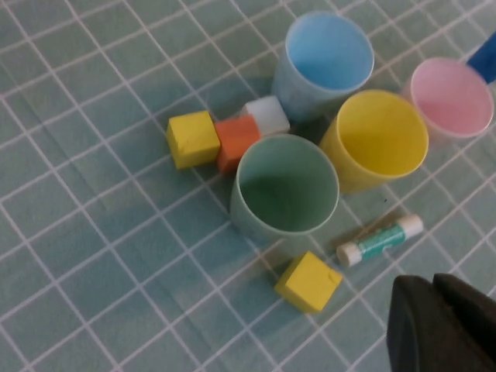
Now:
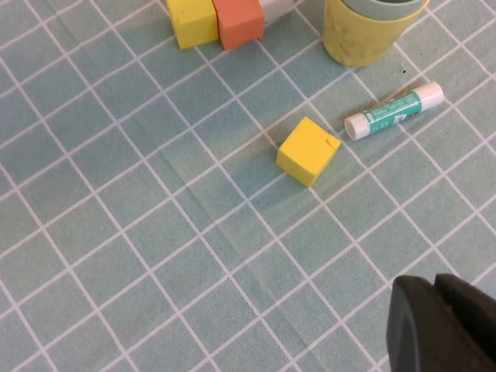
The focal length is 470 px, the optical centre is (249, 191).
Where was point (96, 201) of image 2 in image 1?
[88, 334]
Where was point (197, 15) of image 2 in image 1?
[201, 143]
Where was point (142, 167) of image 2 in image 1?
[137, 295]
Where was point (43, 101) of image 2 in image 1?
[28, 221]
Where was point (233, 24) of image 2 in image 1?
[237, 156]
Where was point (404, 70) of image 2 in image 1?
[385, 199]
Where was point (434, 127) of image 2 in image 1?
[413, 253]
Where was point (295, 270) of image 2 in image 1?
out of view
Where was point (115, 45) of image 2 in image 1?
[108, 161]
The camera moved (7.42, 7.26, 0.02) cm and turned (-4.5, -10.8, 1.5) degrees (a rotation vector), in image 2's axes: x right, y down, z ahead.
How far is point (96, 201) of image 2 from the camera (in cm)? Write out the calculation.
Same point in image 1: (88, 334)
Lens distortion: small
Without the rotation = (88, 334) rotated by (4.5, 10.8, -1.5) degrees = (187, 292)
Disparity in x = 187 − 96 = 91 px
Pixels from centre = 187 − 249 = -62 px
Depth = (focal length × move right − pixels from centre × move ahead) / disparity = (470 × 7.42 − (-62) × 0.02) / 91 = (3487.4 − (-1.24)) / 91 = 3488.64 / 91 = 38.3 cm
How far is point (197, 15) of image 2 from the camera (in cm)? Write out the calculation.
Same point in image 1: (201, 143)
Lens distortion: small
Without the rotation = (201, 143) rotated by (4.5, 10.8, -1.5) degrees = (288, 105)
Disparity in x = 288 − 197 = 91 px
Pixels from centre = 288 − 249 = 39 px
Depth = (focal length × move right − pixels from centre × move ahead) / disparity = (470 × 7.42 − 39 × 0.02) / 91 = (3487.4 − 0.78) / 91 = 3486.62 / 91 = 38.3 cm
